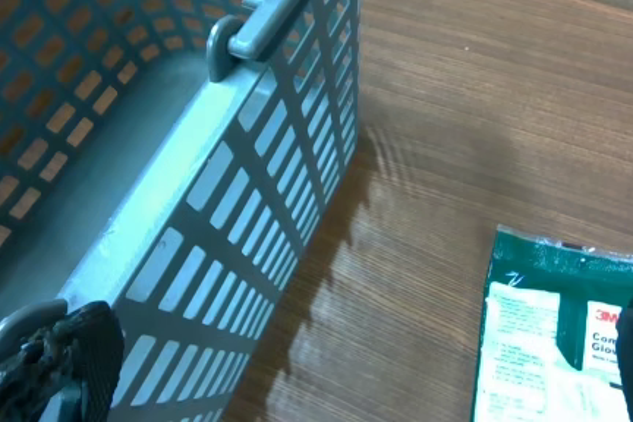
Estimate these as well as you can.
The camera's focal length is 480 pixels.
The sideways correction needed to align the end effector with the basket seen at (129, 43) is 22.3 centimeters to the left.
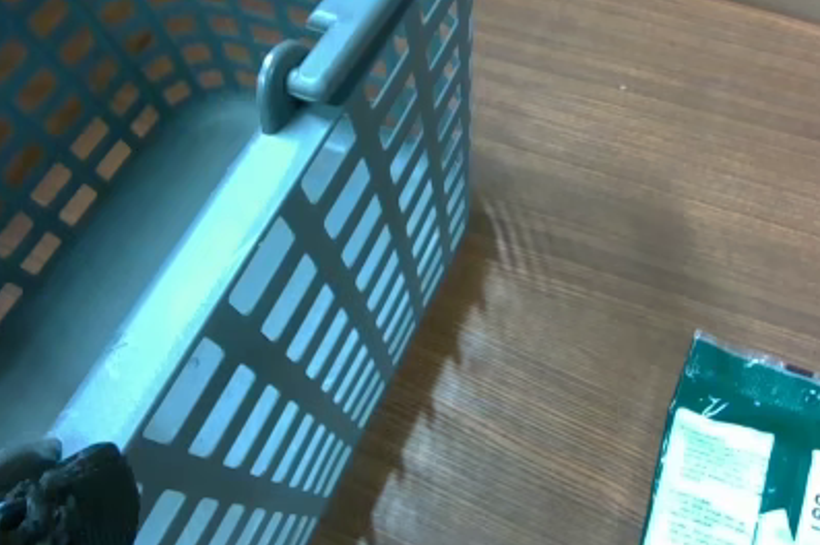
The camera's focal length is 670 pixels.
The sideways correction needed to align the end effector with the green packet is 15.0 centimeters to the right.
